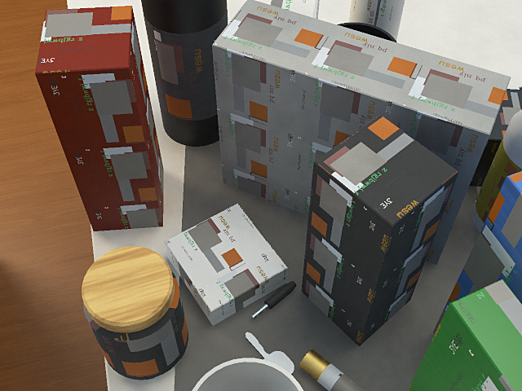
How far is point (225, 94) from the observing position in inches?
22.23

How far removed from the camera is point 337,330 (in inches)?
22.67

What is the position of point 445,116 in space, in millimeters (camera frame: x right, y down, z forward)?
(133, -57, 480)

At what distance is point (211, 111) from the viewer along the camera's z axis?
0.665 m

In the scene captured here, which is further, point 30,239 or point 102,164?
point 30,239

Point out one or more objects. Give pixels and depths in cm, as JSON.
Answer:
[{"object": "battery", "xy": [327, 373], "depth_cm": 53.4}, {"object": "plug", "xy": [276, 298], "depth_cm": 58.5}]

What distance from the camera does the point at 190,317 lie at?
22.98 inches

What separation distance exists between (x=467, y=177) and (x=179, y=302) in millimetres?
240

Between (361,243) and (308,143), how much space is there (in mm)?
132

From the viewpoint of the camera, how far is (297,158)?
1.925 ft

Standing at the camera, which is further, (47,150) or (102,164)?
(47,150)

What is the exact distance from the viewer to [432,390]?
1.456 ft

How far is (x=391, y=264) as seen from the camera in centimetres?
47.2

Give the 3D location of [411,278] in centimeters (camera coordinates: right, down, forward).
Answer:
(12.3, 6.8, 54.4)

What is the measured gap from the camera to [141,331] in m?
0.483

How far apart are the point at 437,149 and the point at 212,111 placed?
249 mm

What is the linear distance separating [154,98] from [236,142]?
0.573 feet

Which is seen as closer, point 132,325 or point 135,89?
point 132,325
